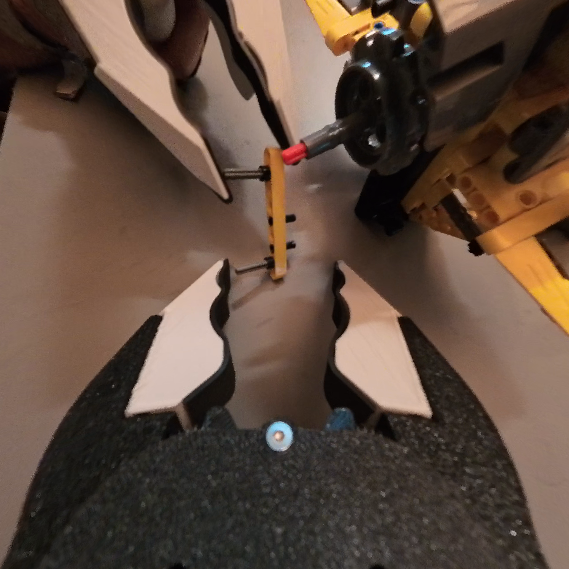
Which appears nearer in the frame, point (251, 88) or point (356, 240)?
point (251, 88)

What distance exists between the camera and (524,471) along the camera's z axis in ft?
0.41

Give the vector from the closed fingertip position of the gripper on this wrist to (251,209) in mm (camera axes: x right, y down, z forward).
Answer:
(-23, -38, 14)

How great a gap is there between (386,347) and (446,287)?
10.2 centimetres

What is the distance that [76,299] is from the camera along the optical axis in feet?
0.50

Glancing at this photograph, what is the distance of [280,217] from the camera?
0.417 ft

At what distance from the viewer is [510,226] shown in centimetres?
8.3

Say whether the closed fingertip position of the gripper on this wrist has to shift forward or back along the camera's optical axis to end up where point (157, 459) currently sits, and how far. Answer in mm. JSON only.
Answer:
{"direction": "back", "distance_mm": 104}

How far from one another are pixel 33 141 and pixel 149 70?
0.17m

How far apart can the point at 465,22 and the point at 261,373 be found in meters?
0.15

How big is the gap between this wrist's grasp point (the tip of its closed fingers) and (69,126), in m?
0.20

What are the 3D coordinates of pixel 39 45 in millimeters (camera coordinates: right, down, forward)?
(-178, -174, 173)

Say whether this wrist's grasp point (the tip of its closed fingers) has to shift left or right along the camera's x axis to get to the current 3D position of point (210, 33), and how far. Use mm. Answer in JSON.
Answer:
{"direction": "left", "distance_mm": 63}

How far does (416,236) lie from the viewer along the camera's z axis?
0.16m

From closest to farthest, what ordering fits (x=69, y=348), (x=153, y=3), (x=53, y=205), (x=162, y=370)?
(x=162, y=370), (x=153, y=3), (x=69, y=348), (x=53, y=205)

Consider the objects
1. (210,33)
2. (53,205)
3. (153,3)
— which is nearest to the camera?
(153,3)

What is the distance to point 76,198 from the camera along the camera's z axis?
0.17 metres

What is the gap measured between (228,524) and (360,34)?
170 millimetres

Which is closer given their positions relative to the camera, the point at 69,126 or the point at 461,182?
the point at 461,182

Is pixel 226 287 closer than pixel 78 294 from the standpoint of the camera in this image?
Yes

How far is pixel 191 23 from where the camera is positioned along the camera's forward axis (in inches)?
5.38

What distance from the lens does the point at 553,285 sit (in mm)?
79

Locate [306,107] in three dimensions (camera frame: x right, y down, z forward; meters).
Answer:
(0.017, -0.137, 0.185)

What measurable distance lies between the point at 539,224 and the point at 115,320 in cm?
21.1

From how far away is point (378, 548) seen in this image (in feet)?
0.12

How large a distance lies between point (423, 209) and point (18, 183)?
28.0cm

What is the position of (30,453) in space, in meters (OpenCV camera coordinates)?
(-0.142, 0.094, 0.134)
